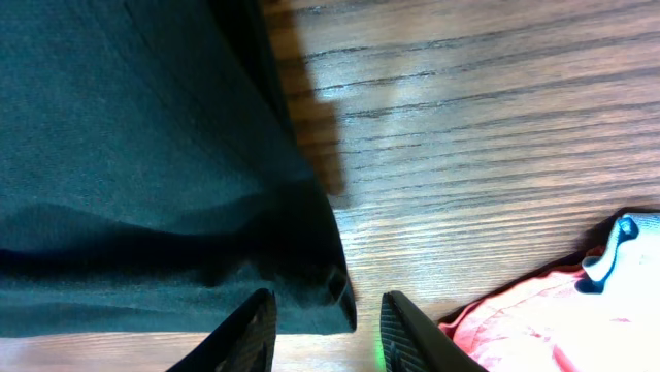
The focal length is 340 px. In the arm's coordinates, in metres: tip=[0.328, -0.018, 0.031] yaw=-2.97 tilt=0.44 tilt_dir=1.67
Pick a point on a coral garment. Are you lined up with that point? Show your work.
Coral garment: pixel (536, 320)
Spot straight below the gripper: (329, 219)
Gap right in the picture ~ 0.113 m
Gap up in the picture ~ -0.089 m
Picture right, in the arm's axes = (cos(yaw), sin(yaw)) = (cos(-2.97), sin(-2.97)) = (-0.985, -0.171)
Picture up, in the arm's axes = (-sin(yaw), cos(yaw)) = (0.171, -0.985)
Move = gap right * picture right + gap up * picture up = 0.113 * (-0.985, -0.171) + (-0.089) * (0.171, -0.985) = (-0.127, 0.068) m
Goal = tip + move = (0.328, -0.018) + (-0.127, 0.068) = (0.201, 0.050) m
Length of the move = sqrt((-0.127)**2 + 0.068**2) = 0.144 m
Lined up (within 0.02 m)? 0.144 >= 0.02, so no
